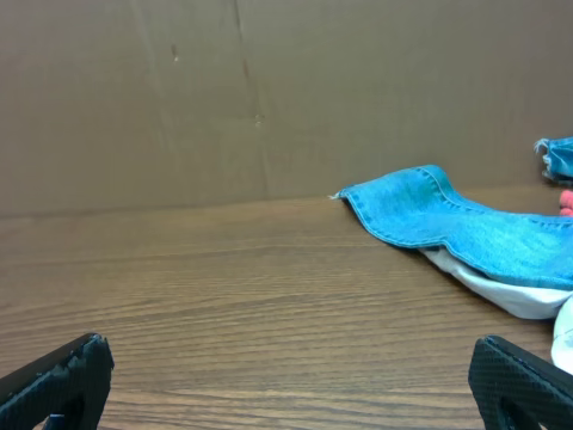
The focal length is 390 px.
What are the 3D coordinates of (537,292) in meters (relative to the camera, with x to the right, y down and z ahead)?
(0.203, 0.062, 0.309)

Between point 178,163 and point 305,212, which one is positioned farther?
point 178,163

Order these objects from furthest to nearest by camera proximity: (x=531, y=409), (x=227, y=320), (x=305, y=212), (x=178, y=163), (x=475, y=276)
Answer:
(x=178, y=163) → (x=305, y=212) → (x=227, y=320) → (x=475, y=276) → (x=531, y=409)

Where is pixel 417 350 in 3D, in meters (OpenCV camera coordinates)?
(0.110, 0.114, 0.323)

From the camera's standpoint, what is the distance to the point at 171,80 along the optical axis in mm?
572

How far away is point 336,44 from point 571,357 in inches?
17.46

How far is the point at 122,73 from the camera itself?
574 millimetres

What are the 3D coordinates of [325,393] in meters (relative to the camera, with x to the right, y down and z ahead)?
(0.030, 0.137, 0.297)

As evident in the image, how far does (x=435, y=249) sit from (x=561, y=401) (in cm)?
36.6

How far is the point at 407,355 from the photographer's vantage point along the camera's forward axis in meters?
0.320

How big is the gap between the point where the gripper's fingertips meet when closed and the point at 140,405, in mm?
271

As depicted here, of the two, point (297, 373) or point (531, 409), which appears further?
point (297, 373)

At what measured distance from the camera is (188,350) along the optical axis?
35.7 centimetres

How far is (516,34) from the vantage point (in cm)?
50.1

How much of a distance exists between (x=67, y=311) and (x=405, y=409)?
36.8 cm

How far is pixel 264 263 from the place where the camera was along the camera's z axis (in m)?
0.475

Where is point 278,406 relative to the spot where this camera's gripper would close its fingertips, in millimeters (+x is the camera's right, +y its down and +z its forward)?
(-6, 110, 197)

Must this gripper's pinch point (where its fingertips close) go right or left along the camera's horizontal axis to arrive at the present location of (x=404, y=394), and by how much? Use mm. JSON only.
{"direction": "right", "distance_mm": 87}

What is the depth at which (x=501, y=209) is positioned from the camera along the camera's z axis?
1.693 feet

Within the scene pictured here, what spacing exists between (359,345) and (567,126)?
463 millimetres

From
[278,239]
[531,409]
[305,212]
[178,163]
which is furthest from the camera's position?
[178,163]

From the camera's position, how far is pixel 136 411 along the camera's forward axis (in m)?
0.305

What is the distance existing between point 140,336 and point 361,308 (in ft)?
0.720

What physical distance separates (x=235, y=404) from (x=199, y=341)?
0.084 m

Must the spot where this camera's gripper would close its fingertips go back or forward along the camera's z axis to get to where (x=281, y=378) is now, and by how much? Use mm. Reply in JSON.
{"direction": "forward", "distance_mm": 220}

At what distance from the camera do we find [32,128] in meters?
0.631

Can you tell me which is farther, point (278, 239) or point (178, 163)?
point (178, 163)
